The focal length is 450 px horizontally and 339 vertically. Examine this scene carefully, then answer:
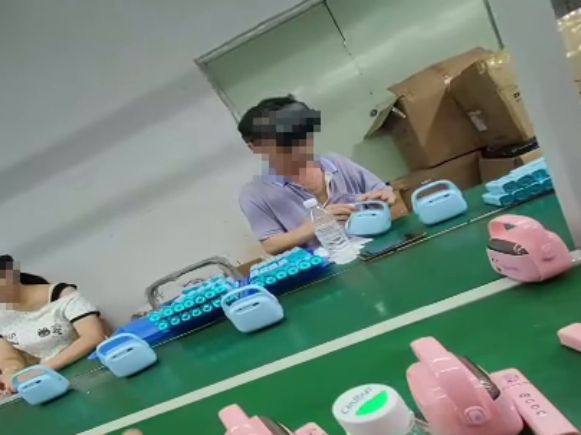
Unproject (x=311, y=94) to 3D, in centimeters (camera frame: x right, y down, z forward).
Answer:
(11.9, -99.0, 337.6)

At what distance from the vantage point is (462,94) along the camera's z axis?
2.85m

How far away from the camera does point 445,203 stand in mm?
1205

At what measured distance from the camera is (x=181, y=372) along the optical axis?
0.97 metres

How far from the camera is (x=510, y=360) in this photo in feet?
1.63

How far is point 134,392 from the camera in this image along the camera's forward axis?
98.2cm

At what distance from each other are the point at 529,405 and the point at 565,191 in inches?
16.69

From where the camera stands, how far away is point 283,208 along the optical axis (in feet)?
5.02

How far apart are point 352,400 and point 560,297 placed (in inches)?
21.46

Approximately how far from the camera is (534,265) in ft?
2.12

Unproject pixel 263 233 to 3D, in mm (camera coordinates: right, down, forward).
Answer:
(-90, 75, 1517)

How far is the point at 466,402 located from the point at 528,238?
0.38 meters

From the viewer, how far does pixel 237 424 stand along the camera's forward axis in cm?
37.5

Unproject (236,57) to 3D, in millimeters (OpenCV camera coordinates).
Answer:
(-342, -1199, 3173)

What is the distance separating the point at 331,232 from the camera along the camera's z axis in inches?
47.31
